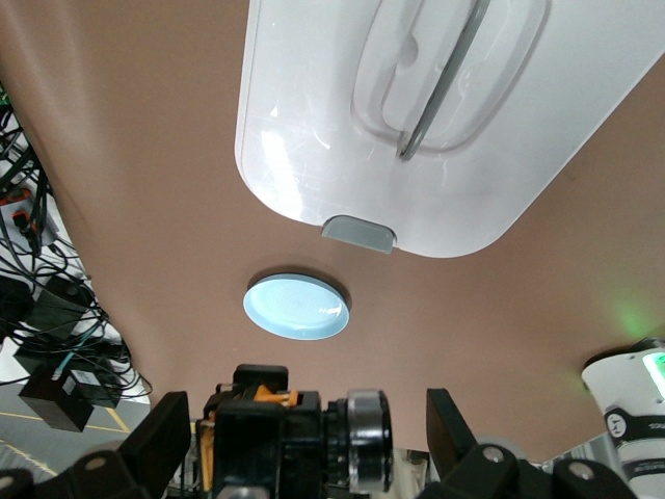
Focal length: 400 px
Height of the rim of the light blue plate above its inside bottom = 0.4 in
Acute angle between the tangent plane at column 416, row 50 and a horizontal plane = 11 degrees
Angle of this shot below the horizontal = 43 degrees
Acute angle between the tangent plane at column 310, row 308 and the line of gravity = 88 degrees
